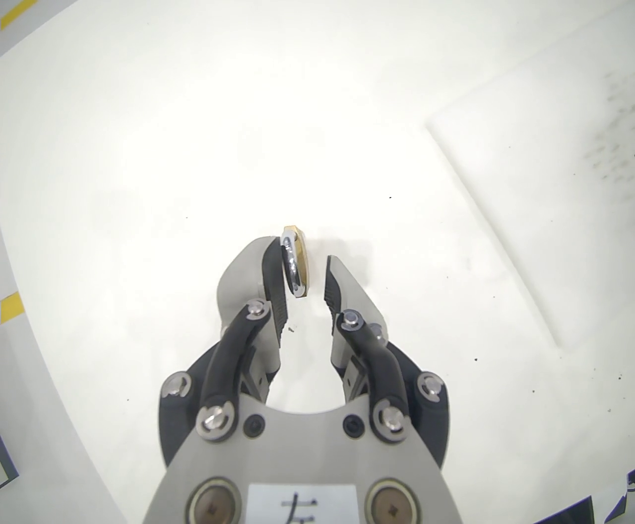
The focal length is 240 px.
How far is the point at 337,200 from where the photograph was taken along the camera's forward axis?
17.4 centimetres

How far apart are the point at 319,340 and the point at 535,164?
203mm

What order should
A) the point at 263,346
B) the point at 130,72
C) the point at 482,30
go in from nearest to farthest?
1. the point at 263,346
2. the point at 482,30
3. the point at 130,72

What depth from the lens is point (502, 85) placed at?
158 millimetres

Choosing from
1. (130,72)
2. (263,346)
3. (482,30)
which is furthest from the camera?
(130,72)

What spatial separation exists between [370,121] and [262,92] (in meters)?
0.083

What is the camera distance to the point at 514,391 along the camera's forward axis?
0.566 ft

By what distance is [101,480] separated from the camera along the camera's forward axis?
208 millimetres

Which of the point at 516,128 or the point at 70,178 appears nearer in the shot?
the point at 516,128

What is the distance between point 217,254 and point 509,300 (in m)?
0.221

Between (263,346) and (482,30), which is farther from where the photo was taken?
(482,30)

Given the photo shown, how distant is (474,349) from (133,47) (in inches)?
14.29

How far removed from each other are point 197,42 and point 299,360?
10.33 inches

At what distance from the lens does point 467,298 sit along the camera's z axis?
0.558ft

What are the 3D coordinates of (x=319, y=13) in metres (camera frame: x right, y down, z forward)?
(0.008, -0.187, 0.166)

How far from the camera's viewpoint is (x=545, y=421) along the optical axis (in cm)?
17.3

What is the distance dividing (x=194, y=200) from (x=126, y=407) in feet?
0.633

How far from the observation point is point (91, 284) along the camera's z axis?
19.3 centimetres

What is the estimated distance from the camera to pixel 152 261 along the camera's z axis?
18.8 centimetres

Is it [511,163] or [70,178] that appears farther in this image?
[70,178]

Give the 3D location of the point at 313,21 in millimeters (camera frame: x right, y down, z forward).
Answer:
(4, -181, 167)

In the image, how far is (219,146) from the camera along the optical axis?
7.03 inches

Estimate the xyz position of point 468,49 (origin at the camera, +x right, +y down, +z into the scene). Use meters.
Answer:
(0.117, -0.155, 0.159)
